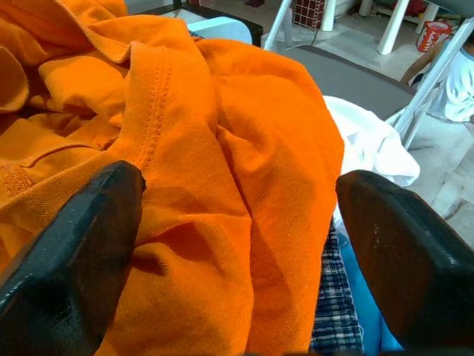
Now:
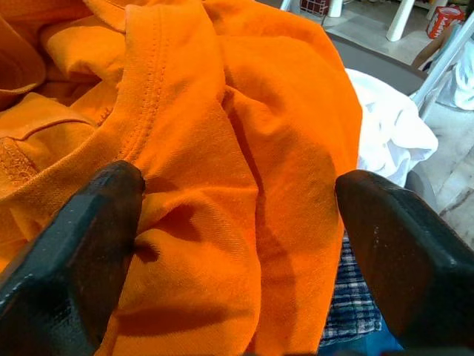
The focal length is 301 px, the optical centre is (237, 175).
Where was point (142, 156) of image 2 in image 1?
hidden
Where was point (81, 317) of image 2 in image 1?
on the gripper
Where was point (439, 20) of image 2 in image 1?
[428, 34]
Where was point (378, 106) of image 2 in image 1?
[361, 136]
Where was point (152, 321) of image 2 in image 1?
out of view
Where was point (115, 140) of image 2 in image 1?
hidden
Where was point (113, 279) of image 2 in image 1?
on the gripper
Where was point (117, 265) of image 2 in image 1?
on the gripper
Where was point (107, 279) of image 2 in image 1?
on the gripper
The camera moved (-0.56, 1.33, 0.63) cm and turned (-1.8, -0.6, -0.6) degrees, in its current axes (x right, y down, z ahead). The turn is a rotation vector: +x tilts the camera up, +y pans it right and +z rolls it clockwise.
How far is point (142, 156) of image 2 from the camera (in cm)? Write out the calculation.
Same point in image 1: hidden, so can't triangulate
Depth ≈ 10.1 cm
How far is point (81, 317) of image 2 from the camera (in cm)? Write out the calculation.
Same point in image 1: it moves with the camera, so can't triangulate
Depth ≈ 6.1 cm
